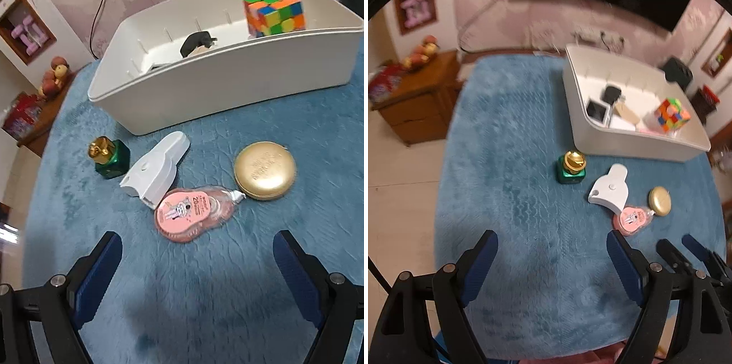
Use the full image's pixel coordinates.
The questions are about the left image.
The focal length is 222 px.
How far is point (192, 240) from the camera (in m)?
0.183
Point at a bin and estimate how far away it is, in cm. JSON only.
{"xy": [231, 82], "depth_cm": 20.0}
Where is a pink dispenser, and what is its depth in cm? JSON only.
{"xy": [191, 213], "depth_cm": 17.8}
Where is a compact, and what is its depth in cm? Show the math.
Location: (264, 170)
Edges: (233, 171), (296, 171)
Span in the image = 296 - 233 = 63 px
Actual span ~ 5.3 cm
Distance = focal length * actual span / span in the image = 222 * 5.3 / 63 = 18.7 cm
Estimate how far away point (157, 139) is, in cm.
25.1
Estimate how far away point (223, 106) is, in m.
0.230
